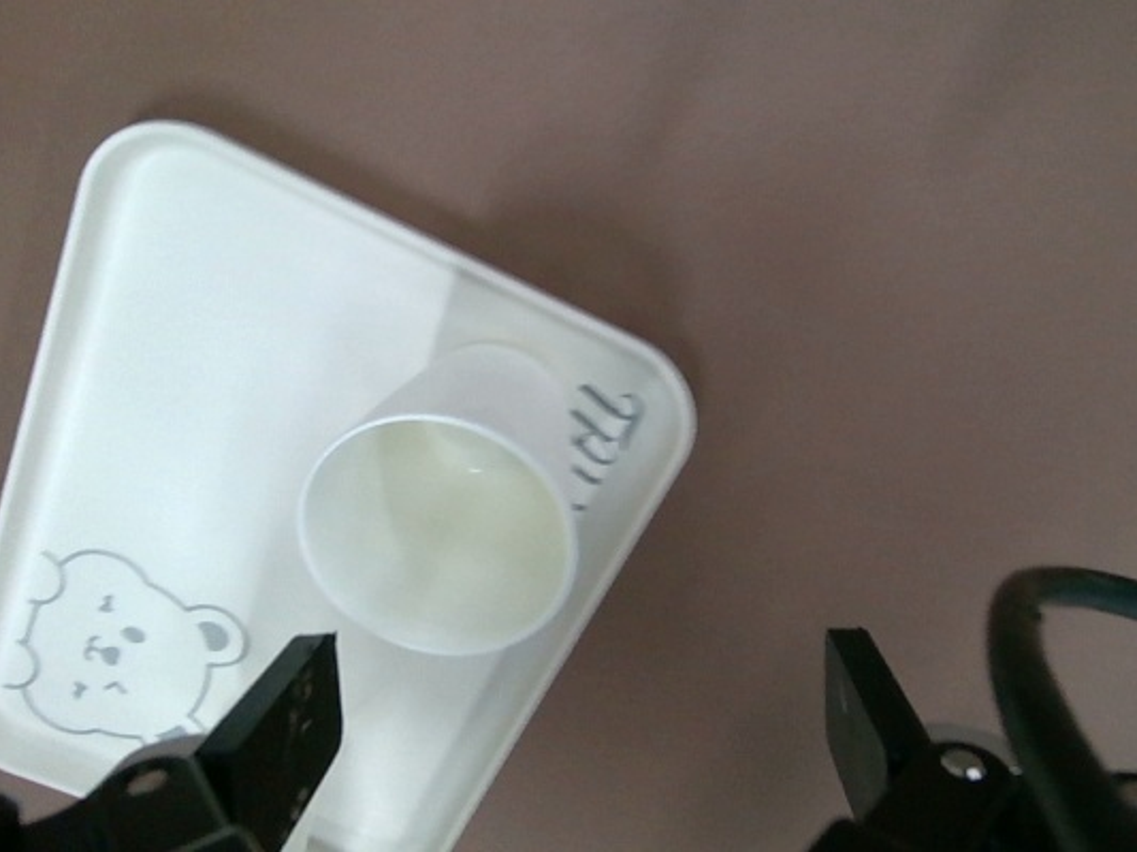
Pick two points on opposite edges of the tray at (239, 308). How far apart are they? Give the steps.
Actual span ≈ 22.1 cm
Edges: (23, 410), (557, 668)
Apparent span = √((557 - 23)² + (668 - 410)²) = 593 px
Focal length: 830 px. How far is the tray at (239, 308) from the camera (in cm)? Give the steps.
Depth = focal length × actual span / apparent span = 830 × 22.1 / 593 = 30.9 cm
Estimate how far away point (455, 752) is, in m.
0.35
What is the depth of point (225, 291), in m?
0.29
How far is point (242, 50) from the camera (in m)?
0.26
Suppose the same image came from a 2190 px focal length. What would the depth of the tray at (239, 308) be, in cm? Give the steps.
Depth = focal length × actual span / apparent span = 2190 × 22.1 / 593 = 81.6 cm
